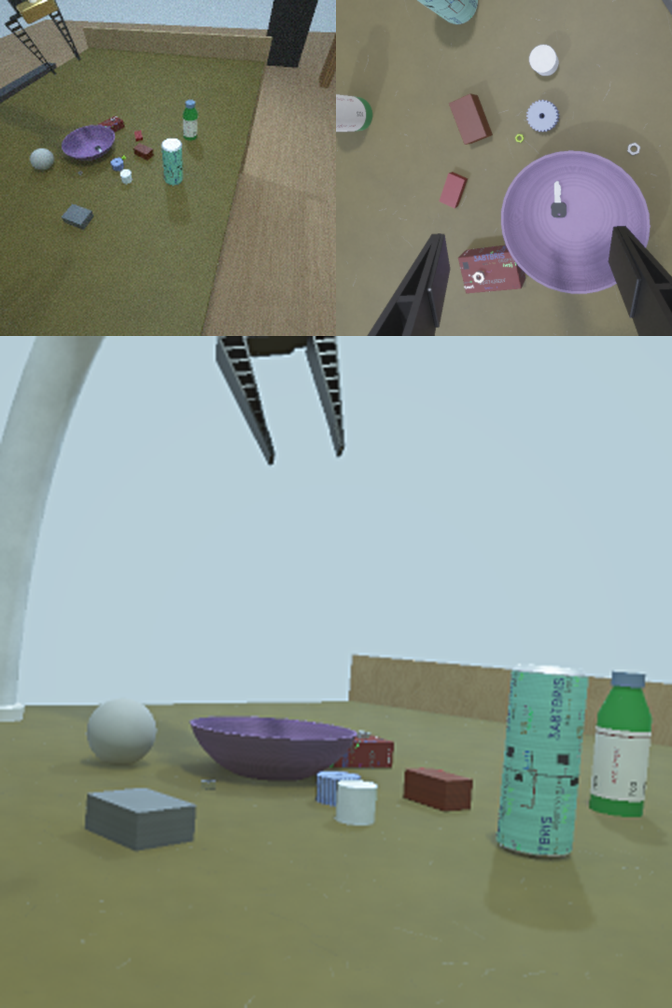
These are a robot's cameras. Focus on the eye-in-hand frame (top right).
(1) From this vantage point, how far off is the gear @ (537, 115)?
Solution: 40.1 cm
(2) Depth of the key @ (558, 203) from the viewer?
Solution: 42.2 cm
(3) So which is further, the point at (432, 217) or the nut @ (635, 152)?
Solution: the point at (432, 217)
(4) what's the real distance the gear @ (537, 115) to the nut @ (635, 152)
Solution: 12.5 cm
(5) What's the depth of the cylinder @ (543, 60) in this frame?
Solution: 38.5 cm
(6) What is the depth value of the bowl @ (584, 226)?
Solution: 42.3 cm
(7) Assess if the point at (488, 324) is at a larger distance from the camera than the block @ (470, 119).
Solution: yes
